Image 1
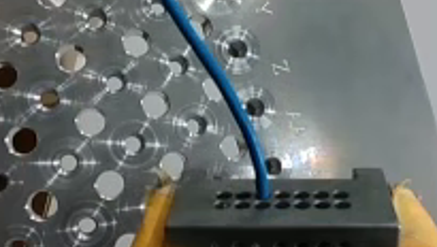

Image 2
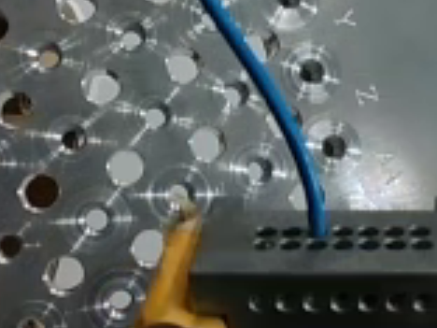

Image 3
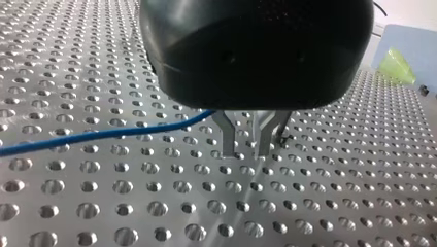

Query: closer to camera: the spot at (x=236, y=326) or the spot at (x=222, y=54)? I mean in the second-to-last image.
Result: Closer: the spot at (x=236, y=326)
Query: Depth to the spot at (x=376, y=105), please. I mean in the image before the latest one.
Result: It's about 21.2 cm away.
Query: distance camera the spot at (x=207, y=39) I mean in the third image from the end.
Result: Close to 20.6 cm.
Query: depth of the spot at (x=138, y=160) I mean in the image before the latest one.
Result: That's 20.4 cm.
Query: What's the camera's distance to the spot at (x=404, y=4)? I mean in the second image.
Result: Maybe 21.4 cm.
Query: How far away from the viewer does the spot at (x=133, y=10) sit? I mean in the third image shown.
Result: Close to 45.3 cm.
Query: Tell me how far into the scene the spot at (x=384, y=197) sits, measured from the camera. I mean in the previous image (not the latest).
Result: It's roughly 21.1 cm from the lens.
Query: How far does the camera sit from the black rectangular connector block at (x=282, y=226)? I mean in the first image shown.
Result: That's 10.5 cm.
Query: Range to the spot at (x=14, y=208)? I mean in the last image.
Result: 11.8 cm.
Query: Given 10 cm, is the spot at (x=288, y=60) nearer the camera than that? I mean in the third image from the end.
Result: no
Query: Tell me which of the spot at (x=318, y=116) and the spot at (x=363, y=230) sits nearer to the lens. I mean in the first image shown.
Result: Going with the spot at (x=363, y=230).
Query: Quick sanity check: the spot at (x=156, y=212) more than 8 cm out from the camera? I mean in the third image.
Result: yes
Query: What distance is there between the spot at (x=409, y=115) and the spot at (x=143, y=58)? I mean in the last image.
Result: 32.2 cm
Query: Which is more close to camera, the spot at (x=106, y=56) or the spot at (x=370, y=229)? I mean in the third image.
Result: That would be the spot at (x=370, y=229).
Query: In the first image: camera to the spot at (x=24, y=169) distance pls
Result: The depth is 19.4 cm.
